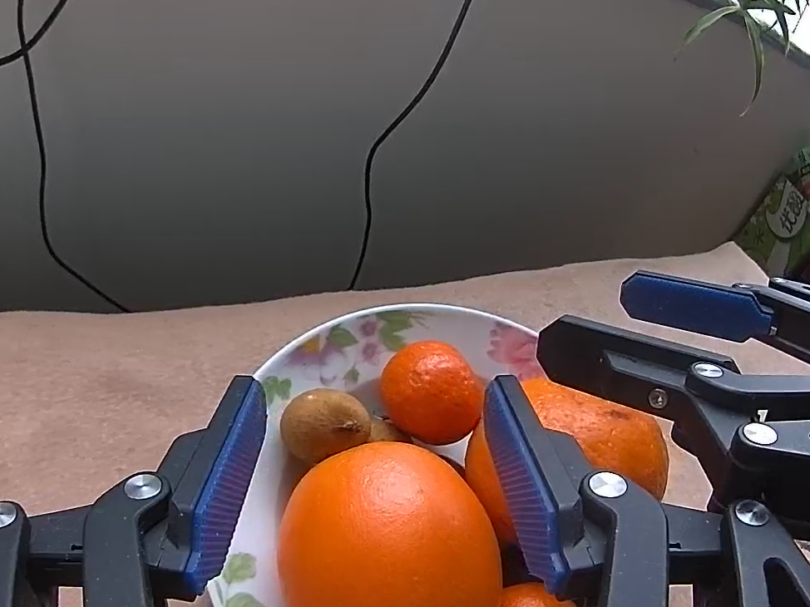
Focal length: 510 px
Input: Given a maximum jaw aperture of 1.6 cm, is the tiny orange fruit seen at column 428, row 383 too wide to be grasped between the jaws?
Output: Yep
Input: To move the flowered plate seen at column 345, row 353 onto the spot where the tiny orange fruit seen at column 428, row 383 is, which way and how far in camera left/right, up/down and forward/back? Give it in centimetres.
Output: Right by 3.0 cm, down by 0.6 cm, back by 2.5 cm
